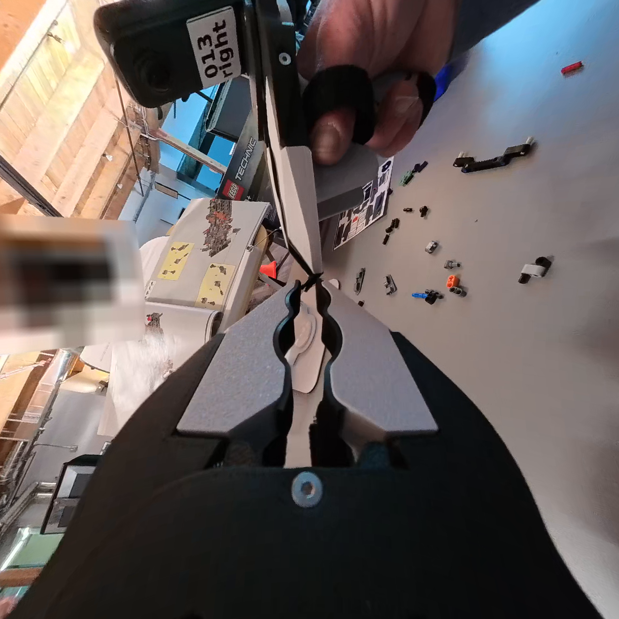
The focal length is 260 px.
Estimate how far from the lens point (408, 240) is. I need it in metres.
0.377

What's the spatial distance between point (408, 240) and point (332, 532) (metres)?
0.387

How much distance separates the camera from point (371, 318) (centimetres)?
10.2

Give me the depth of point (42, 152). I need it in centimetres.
353.3

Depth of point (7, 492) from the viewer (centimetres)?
480.0

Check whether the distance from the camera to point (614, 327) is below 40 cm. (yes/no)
Yes.

